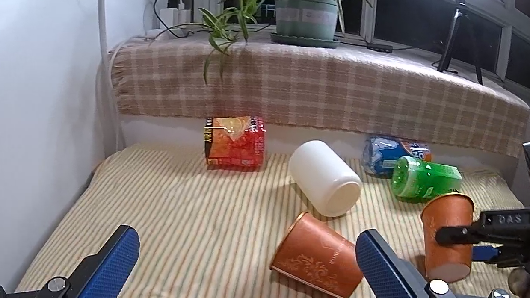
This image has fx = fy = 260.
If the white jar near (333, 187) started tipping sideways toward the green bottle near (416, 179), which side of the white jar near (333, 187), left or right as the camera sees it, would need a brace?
right

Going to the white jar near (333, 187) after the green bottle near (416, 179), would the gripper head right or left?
left

